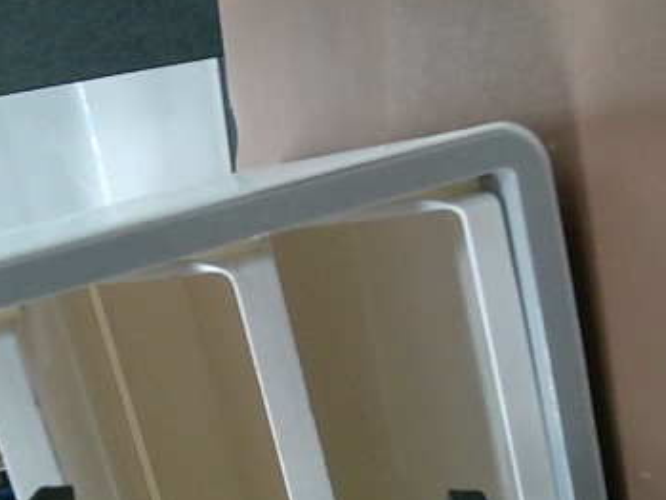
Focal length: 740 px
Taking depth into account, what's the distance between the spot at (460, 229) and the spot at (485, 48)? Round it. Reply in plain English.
The spot at (460, 229) and the spot at (485, 48) sit about 6 centimeters from each other.
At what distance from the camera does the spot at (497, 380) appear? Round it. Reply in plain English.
The depth of the spot at (497, 380) is 22 centimeters.
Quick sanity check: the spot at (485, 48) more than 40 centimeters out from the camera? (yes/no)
No
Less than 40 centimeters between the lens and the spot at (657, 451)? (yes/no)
Yes
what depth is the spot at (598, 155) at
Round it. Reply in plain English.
The camera sees the spot at (598, 155) at a depth of 20 centimeters.
